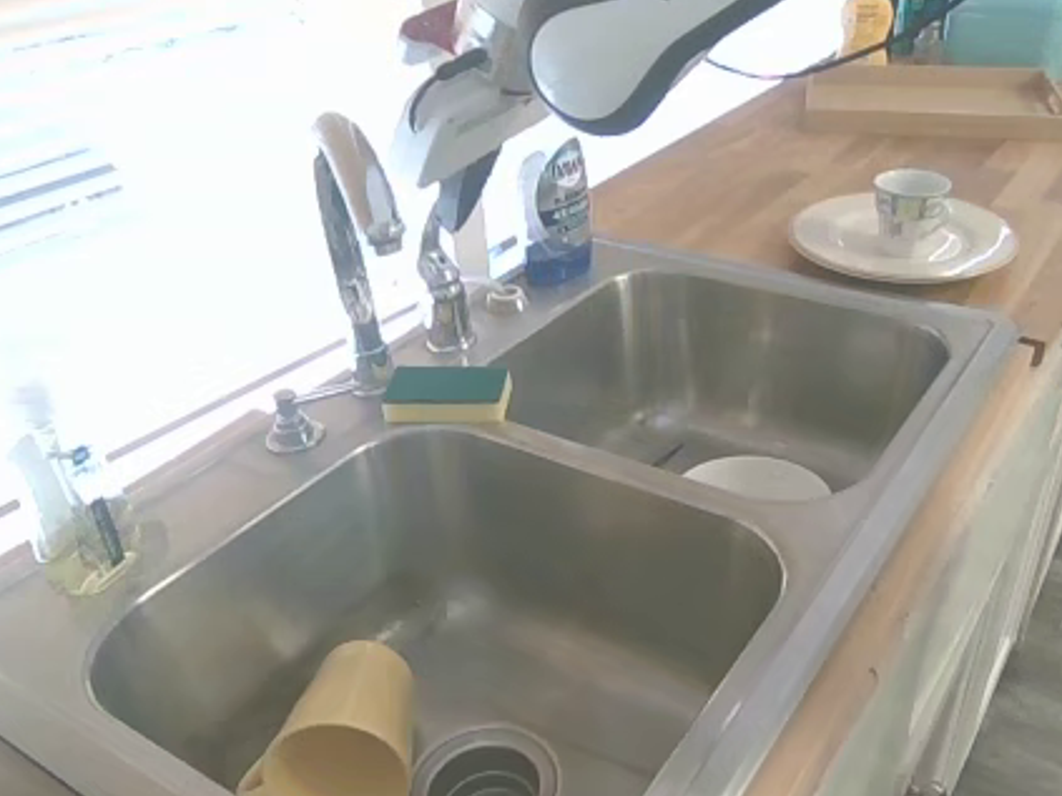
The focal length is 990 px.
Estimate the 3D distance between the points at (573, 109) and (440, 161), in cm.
16.1
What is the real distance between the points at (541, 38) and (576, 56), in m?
0.03
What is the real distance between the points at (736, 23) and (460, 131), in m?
0.25
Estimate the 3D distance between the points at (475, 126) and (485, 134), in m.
0.02
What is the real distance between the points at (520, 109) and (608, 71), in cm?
22.2
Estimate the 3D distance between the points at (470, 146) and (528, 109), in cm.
7.3
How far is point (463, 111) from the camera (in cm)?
69.8
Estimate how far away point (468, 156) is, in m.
0.76
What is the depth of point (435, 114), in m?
0.69
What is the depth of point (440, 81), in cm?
67.3
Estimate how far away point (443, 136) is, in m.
0.70
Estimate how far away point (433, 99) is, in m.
0.68
